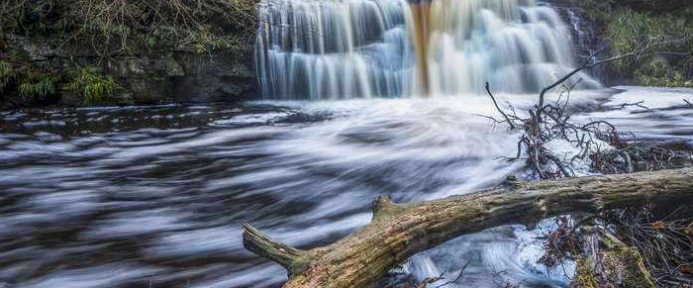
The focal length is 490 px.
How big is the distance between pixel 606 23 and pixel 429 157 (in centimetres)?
777

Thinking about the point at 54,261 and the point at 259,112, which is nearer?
the point at 54,261

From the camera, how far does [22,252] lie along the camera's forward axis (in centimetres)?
354

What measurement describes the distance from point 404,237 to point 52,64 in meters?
8.91

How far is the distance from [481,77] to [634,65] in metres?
3.42

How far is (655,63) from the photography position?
1031cm

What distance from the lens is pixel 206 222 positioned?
420 centimetres

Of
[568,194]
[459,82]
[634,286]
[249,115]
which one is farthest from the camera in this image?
[459,82]

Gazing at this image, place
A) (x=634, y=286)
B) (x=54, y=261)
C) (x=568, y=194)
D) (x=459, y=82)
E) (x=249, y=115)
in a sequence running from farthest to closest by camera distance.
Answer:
1. (x=459, y=82)
2. (x=249, y=115)
3. (x=54, y=261)
4. (x=568, y=194)
5. (x=634, y=286)

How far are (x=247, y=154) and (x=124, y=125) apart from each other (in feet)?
9.02

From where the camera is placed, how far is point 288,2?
1032 centimetres

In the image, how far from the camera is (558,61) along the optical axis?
10472mm

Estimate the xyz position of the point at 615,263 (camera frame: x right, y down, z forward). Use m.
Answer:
(1.15, 0.51, 2.06)

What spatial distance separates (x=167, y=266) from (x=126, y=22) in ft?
23.4

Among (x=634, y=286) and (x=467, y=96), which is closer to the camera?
(x=634, y=286)

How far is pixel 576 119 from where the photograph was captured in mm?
7094

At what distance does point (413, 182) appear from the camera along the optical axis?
4.92 metres

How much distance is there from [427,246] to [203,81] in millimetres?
7981

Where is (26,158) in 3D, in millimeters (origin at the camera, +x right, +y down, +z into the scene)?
(-3941, 185, 6153)

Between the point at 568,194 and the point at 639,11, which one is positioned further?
the point at 639,11

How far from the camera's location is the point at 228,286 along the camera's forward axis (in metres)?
2.99

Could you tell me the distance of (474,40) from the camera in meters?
10.8

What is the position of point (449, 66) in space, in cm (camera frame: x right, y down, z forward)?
(220, -163, 1037)
